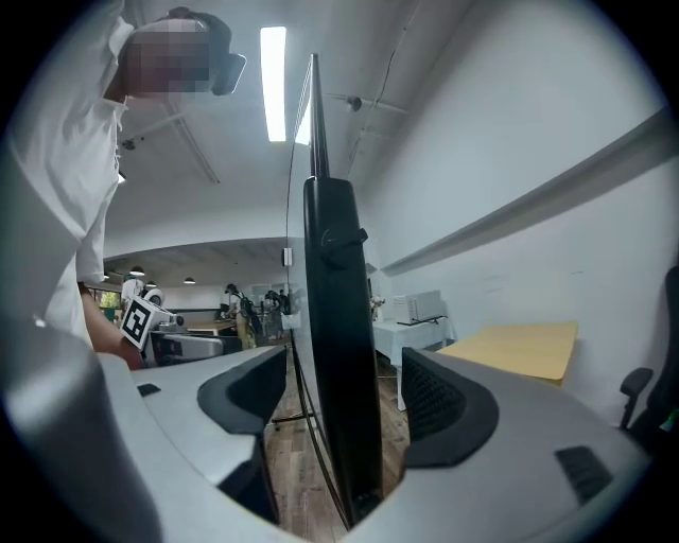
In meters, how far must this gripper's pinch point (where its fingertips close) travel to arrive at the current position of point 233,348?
0.19

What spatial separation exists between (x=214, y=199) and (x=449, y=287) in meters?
3.98

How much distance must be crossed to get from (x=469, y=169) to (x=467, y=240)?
1.999ft

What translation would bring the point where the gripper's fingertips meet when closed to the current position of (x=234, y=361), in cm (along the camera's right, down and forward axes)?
(-4.1, -1.2, -4.7)

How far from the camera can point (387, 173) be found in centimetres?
219.2

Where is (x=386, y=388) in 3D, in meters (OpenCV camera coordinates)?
(0.522, 1.341, 1.556)

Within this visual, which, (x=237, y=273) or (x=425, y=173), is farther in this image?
(x=237, y=273)

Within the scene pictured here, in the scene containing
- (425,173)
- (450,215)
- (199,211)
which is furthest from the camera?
(199,211)

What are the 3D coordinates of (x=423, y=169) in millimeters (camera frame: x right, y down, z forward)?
(915, -1129, 1484)

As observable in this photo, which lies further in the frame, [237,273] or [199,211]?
[237,273]

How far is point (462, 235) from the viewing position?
4.104 feet

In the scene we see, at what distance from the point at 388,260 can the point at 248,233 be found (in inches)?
95.91

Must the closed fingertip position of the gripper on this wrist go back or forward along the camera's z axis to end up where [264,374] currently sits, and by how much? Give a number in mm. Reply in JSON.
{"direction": "back", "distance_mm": 37}

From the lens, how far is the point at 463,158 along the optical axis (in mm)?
996

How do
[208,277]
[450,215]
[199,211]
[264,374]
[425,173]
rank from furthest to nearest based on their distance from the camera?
[208,277] > [199,211] > [425,173] > [450,215] > [264,374]

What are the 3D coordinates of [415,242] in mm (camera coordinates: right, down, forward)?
(912, -354, 1849)

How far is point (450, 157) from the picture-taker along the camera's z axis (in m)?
1.11

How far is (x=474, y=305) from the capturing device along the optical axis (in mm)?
1160

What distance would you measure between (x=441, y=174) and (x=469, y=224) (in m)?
0.58

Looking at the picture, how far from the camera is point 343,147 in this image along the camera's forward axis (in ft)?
7.21

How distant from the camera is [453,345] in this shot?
2.660 feet

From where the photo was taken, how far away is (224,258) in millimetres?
4288

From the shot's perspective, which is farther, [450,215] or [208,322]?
[208,322]

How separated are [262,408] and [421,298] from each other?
156.1cm

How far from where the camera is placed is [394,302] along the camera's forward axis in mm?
1592

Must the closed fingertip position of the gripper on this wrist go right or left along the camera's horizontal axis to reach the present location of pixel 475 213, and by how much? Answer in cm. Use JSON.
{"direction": "right", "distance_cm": 108.3}

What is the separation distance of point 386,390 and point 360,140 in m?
3.19
